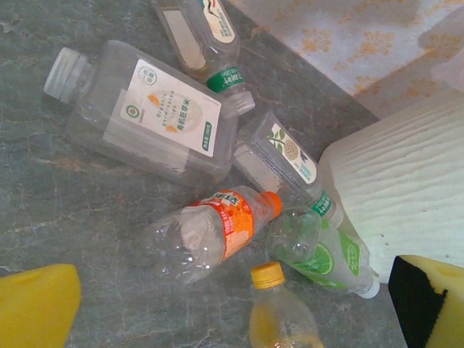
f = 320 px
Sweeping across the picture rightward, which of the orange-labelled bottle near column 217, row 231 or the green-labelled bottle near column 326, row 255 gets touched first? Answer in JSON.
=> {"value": "the orange-labelled bottle"}
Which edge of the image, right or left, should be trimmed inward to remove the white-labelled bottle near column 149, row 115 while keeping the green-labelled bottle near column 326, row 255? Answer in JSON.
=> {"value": "left"}
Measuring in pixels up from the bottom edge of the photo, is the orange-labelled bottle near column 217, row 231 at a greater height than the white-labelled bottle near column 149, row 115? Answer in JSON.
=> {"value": "no"}
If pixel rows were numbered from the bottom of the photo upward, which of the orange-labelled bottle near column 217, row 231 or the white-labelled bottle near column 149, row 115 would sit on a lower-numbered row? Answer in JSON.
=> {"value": "the orange-labelled bottle"}
